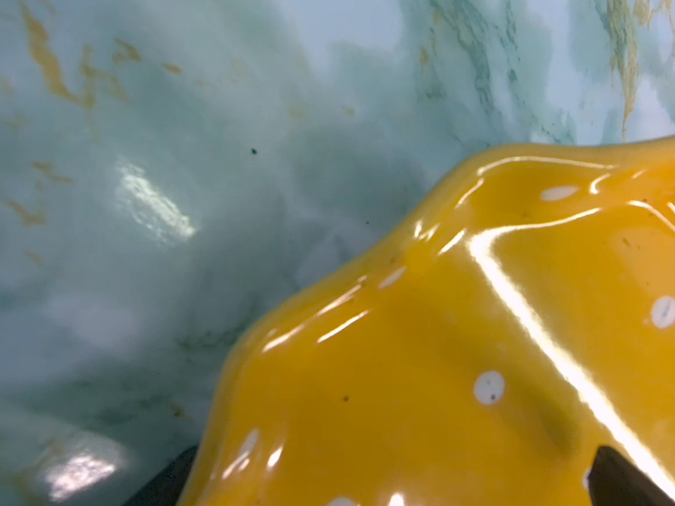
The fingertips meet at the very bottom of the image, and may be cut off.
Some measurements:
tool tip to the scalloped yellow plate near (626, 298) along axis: 3.8 centimeters
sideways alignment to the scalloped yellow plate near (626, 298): 7.2 centimeters to the right
